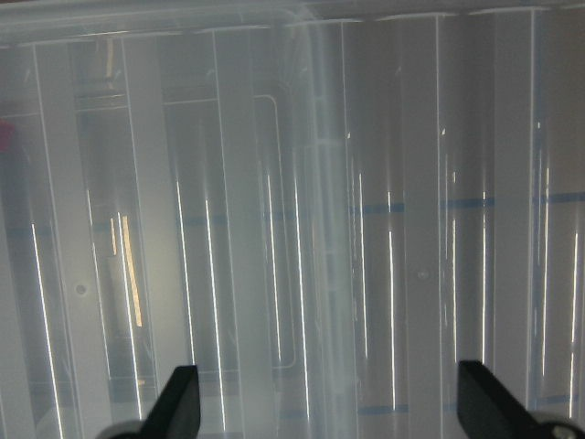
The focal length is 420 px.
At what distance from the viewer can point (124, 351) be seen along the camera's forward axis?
485 millimetres

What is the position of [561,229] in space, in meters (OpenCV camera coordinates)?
(0.297, 0.009, 0.468)

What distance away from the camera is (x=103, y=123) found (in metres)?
0.449

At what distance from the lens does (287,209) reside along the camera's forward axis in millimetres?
464

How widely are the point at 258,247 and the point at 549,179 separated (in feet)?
1.072

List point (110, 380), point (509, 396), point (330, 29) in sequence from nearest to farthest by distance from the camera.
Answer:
point (509, 396), point (330, 29), point (110, 380)

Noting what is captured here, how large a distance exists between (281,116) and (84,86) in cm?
20.8

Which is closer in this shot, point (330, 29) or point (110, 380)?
point (330, 29)

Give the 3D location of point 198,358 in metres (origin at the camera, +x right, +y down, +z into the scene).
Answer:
(-0.108, 0.156, 0.484)

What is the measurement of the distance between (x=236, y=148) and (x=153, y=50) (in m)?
0.130

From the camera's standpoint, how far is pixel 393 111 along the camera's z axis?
45.2cm

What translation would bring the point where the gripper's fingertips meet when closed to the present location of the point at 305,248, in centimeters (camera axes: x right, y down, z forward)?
(0.1, -2.7, 31.1)

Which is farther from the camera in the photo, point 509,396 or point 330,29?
point 330,29

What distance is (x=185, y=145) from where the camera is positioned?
1.483 feet

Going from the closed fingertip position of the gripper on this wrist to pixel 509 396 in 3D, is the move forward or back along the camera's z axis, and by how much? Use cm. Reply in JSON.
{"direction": "back", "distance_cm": 4.1}

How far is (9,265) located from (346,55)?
17.21 inches

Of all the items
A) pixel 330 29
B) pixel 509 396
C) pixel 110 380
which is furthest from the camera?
pixel 110 380

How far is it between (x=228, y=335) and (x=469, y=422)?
0.374 m

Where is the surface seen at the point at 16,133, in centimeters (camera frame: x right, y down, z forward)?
(-29.5, -9.3, 45.1)

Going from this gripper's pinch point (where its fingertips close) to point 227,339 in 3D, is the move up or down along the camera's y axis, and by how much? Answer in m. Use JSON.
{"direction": "down", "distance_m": 0.077}

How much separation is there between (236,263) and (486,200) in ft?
0.931

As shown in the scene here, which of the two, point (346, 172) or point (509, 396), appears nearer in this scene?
point (509, 396)

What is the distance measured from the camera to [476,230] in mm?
469

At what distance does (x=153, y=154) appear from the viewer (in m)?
0.453

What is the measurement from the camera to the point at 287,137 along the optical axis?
45.2cm

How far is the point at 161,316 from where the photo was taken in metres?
0.479

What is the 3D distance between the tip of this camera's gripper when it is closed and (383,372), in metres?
0.366
